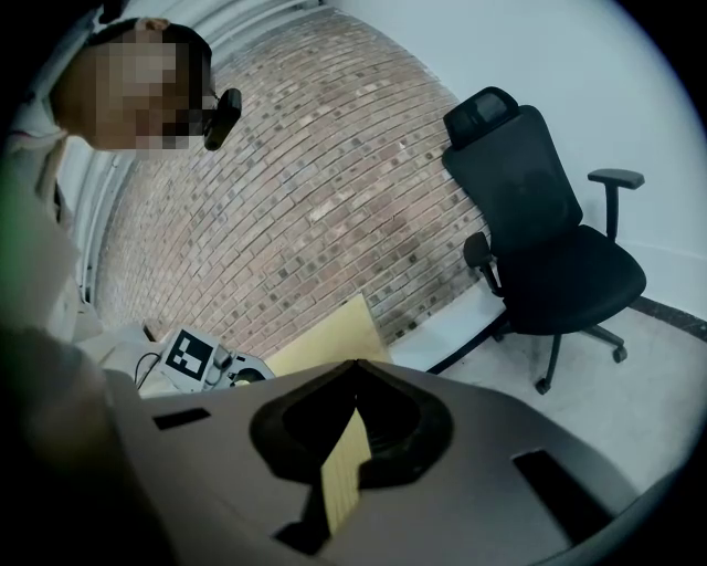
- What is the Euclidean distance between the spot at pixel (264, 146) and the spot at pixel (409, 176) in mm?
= 697
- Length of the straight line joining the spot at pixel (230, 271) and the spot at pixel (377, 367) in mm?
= 910
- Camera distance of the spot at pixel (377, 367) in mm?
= 94
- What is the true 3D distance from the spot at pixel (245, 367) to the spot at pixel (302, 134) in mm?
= 892
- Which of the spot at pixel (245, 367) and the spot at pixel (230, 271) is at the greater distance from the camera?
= spot at pixel (230, 271)
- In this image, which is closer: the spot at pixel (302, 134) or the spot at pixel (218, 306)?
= spot at pixel (302, 134)
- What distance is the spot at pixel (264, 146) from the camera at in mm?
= 605
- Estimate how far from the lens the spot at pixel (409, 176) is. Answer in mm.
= 671
